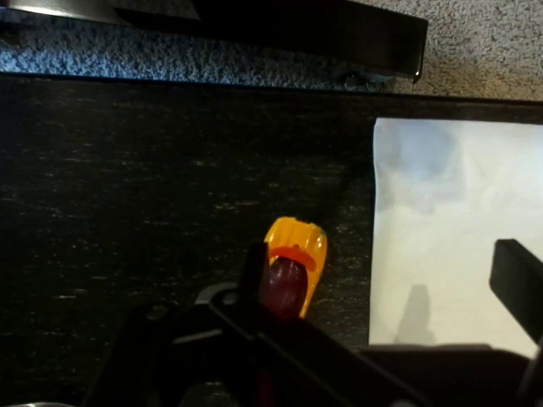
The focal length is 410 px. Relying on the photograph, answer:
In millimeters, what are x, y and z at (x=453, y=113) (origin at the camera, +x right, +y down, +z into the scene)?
(94, -46, 208)

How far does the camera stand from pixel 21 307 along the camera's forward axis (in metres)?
0.216

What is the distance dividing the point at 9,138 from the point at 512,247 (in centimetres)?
23.2

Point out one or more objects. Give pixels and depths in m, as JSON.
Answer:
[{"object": "white sheet", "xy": [449, 226], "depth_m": 0.207}, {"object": "small orange-yellow toy car", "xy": [301, 239], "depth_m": 0.187}]

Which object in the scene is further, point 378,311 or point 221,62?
point 221,62

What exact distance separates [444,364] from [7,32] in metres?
0.762

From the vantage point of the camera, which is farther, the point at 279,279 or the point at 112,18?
the point at 112,18

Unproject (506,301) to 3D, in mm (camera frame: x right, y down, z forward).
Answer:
(85, 36, 144)

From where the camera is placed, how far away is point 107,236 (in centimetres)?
21.4

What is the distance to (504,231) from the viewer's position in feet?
0.676

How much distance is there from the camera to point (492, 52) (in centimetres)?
59.6

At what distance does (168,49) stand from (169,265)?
510 millimetres

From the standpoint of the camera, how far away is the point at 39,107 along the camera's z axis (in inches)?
8.51

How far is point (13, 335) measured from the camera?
216 mm

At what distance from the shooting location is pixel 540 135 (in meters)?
0.205

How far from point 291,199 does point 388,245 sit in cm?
5.5

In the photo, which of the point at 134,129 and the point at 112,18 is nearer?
the point at 134,129

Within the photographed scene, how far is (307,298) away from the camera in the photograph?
190mm
